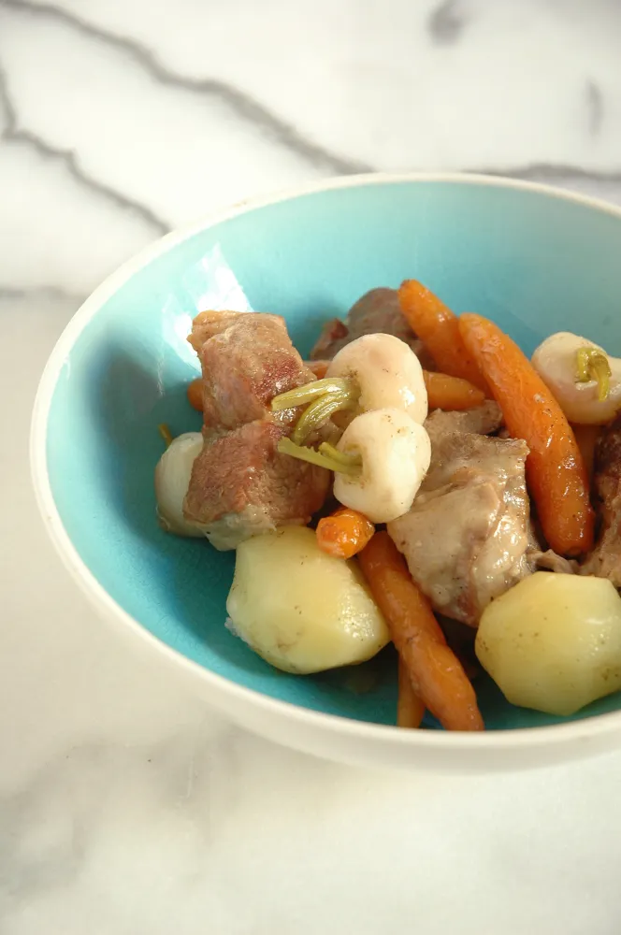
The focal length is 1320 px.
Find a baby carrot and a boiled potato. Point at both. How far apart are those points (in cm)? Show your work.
Baby carrot: pixel (538, 434), depth ≈ 41.0 cm
Boiled potato: pixel (303, 603), depth ≈ 37.7 cm
Difference in the image plane ≈ 8.8 cm
Depth difference = 41.0 − 37.7 = 3.3 cm
Distance = √(difference in the image plane² + depth difference²) = √(8.8² + 3.3²) = 9.4 cm
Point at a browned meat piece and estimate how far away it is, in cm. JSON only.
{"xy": [249, 432], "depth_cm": 39.9}
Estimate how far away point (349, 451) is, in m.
0.39
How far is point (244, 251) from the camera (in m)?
0.48
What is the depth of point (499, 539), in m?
0.38
